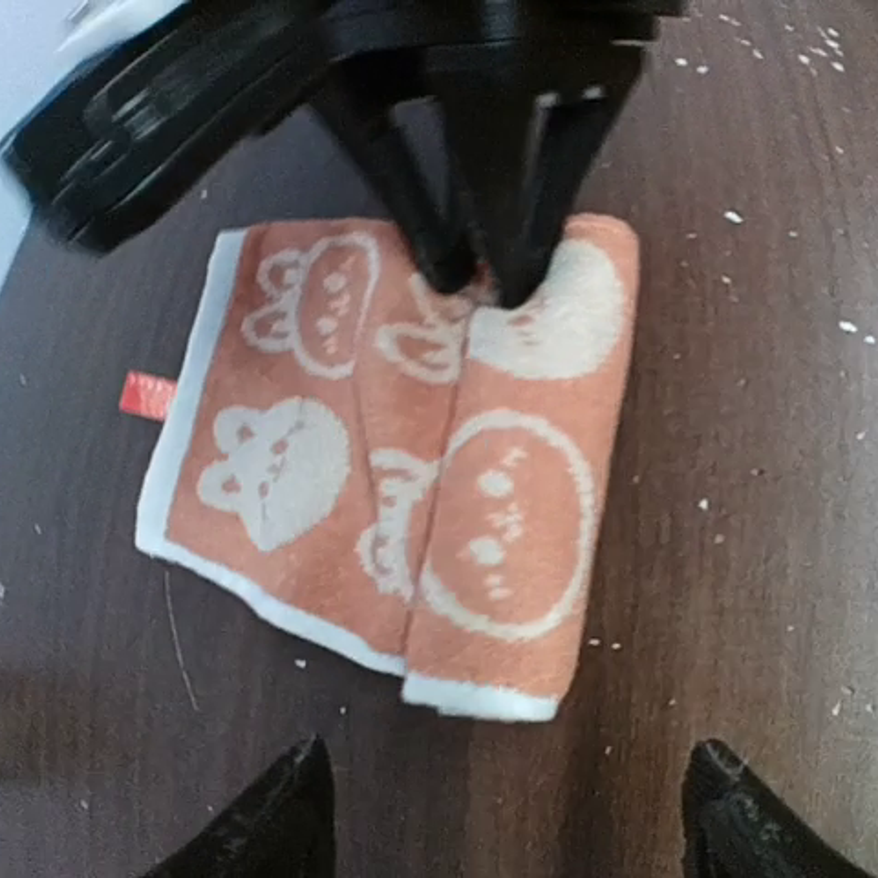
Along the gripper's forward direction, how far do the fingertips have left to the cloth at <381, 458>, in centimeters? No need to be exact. around 8 centimeters
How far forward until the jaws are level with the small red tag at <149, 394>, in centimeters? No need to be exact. around 17 centimeters
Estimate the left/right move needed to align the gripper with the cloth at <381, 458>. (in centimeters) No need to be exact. 3 centimeters left
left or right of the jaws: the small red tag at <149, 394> left
